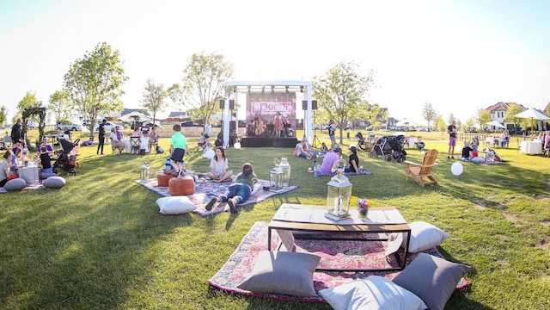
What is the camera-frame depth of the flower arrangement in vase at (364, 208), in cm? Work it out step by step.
Opposite edges: (360, 198), (364, 218)
True size across the line of sight ≈ 24.3 cm
Size in pixels = √((364 − 360)² + (218 − 198)²) = 20 px
Focal length ≈ 330 px
Depth = focal length × true size ÷ size in pixels = 330 × 24.3 ÷ 20 = 400.9 cm
